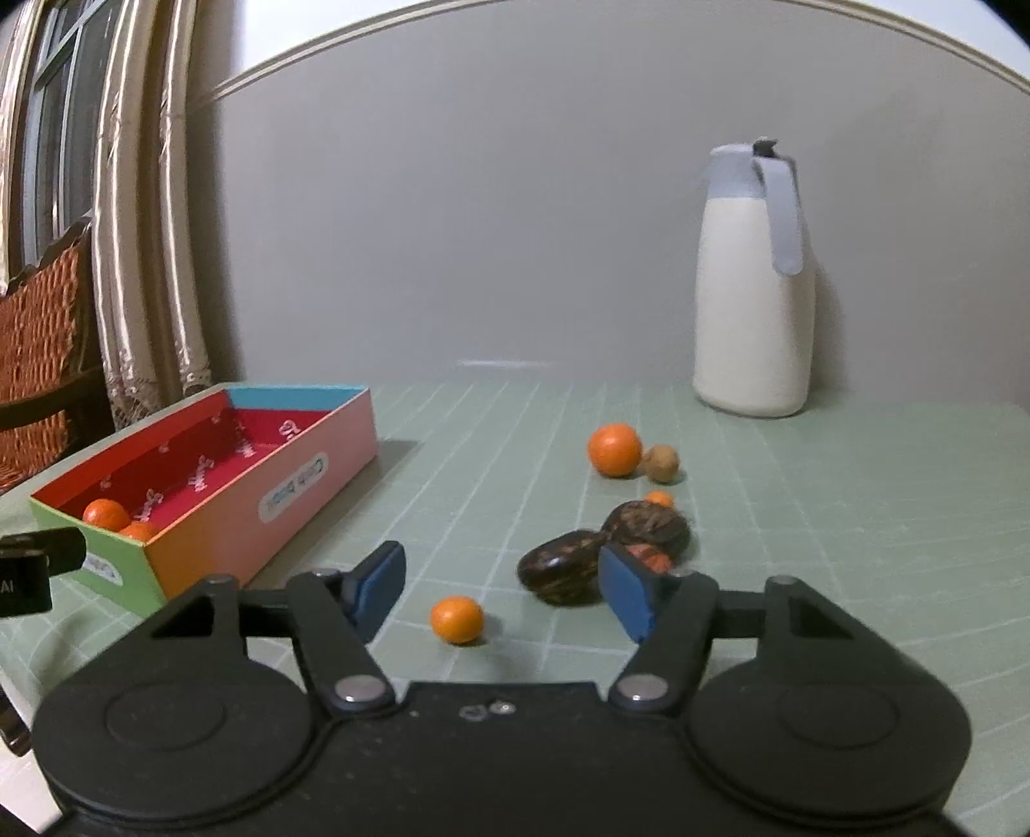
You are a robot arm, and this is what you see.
Question: If the arm on the image's left takes whichever of the two is further left, which does it take, the small orange fruit near (613,449) or the tiny orange near (109,516)?
Answer: the tiny orange

Question: If the white jug tows the tiny orange near (109,516) behind it, which way is the pair heading in the image, left or right?
Answer: right

Question: Which side of the image centre is crowded by the box near (226,498), left or right?
Answer: left

Question: If claim one is that the white jug is narrower than the small orange fruit near (613,449) and claim two is that the white jug is wider than the small orange fruit near (613,449), which is accurate, claim two or claim one?
Answer: claim two

Question: A robot ignoring depth compares the image sizes of the tiny orange near (109,516) and the white jug. Would it overestimate or underestimate the true size of the tiny orange near (109,516) relative to the white jug?
Answer: overestimate

